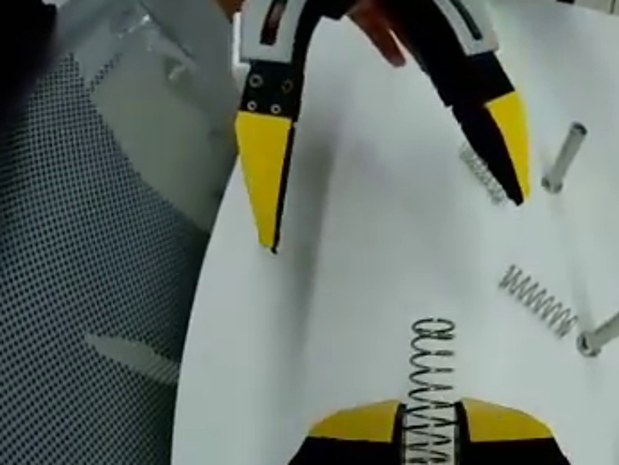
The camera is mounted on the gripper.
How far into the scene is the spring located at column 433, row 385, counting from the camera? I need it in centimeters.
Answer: About 17.0 centimeters
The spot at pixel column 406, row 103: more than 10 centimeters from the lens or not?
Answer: Yep
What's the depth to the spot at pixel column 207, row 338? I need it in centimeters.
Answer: About 21.4 centimeters
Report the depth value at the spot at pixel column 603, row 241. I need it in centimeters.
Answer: About 20.0 centimeters
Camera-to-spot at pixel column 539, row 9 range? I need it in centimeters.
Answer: About 39.9 centimeters
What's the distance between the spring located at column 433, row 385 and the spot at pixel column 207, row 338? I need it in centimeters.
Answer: About 12.9 centimeters
